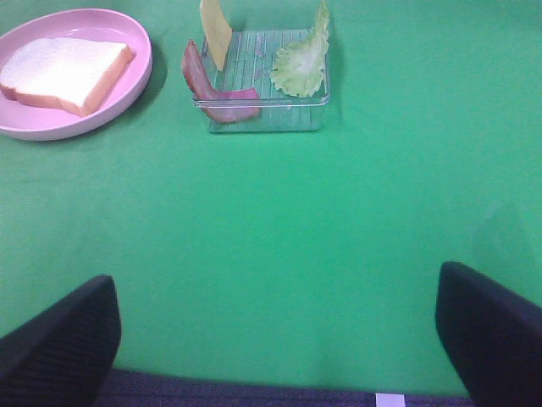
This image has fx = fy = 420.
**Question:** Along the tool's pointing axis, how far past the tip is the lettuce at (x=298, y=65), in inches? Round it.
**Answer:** The lettuce at (x=298, y=65): 16 in.

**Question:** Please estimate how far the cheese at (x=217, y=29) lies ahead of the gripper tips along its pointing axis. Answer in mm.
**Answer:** The cheese at (x=217, y=29) is 434 mm ahead.

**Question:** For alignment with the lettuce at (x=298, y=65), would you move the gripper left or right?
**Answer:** Easy: right.

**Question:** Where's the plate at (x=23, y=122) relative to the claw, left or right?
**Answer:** Confirmed: left.

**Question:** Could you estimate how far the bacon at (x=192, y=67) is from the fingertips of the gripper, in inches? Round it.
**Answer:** Roughly 13 in.

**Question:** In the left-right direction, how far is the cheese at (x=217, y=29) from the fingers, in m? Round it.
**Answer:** Around 0.05 m left.

